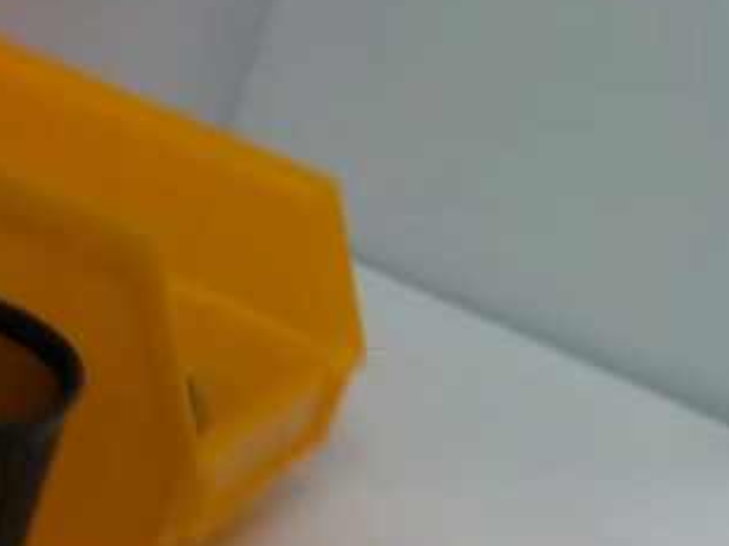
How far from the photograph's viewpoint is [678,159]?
2.641ft

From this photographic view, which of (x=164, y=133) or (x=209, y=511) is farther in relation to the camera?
(x=164, y=133)

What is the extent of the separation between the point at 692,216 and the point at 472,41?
0.538ft

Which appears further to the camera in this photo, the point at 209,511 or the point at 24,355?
the point at 209,511

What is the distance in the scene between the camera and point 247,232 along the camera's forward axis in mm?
553

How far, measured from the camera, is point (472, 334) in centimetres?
81.7

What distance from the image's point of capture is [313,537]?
54.1cm

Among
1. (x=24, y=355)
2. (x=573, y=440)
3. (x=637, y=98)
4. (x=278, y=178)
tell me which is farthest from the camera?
(x=637, y=98)

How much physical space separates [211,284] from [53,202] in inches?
5.38

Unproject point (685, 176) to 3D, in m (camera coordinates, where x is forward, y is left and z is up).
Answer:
(0.805, -0.182, 0.055)

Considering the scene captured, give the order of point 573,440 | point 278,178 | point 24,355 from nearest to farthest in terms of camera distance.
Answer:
1. point 24,355
2. point 278,178
3. point 573,440

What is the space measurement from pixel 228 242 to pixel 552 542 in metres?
0.183

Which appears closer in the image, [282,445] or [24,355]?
[24,355]

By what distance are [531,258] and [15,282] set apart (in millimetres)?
449

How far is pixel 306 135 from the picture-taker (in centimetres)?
88.5

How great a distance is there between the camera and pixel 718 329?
0.815m

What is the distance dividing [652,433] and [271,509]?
0.276 metres

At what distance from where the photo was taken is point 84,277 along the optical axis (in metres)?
0.435

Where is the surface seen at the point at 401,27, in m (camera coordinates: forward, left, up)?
(0.849, -0.021, 0.146)

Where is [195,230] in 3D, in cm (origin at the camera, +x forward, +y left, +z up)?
(56.0, 6.4, 1.7)

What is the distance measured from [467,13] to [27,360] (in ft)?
1.660

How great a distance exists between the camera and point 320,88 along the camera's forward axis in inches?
34.45

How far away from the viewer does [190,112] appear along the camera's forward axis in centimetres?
85.1
